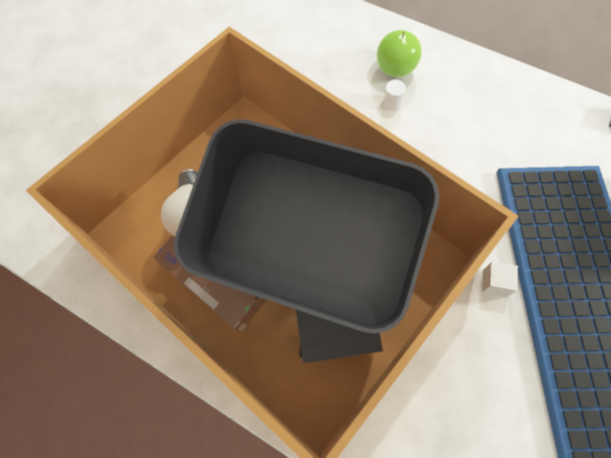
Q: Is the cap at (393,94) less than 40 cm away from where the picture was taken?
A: no
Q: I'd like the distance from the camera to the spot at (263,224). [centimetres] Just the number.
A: 47.3
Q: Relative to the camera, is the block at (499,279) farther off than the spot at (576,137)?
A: no
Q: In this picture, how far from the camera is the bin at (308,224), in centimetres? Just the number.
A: 46.7
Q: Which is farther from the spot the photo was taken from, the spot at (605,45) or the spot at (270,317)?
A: spot at (605,45)
